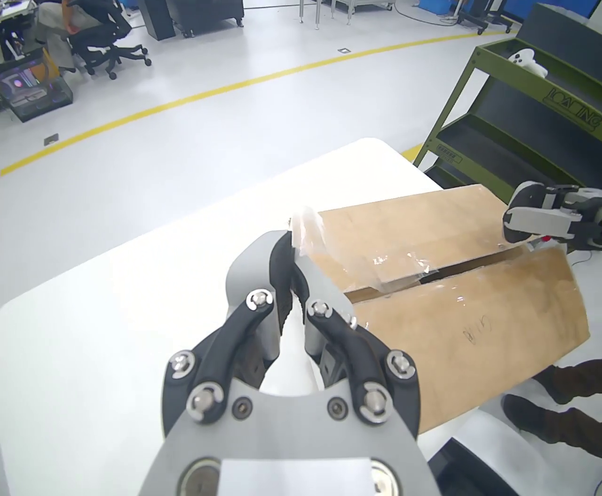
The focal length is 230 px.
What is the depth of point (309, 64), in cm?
218.9
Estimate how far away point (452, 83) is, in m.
2.107
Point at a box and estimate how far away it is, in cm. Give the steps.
Position in the image: (494, 310)
Edges: (402, 197), (518, 383)
Apparent size = √((518 − 402)² + (383 − 197)²) = 219 px
Physical size ≈ 23.8 cm
Depth = focal length × physical size ÷ apparent size = 230 × 23.8 ÷ 219 = 25.0 cm
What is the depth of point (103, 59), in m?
2.052
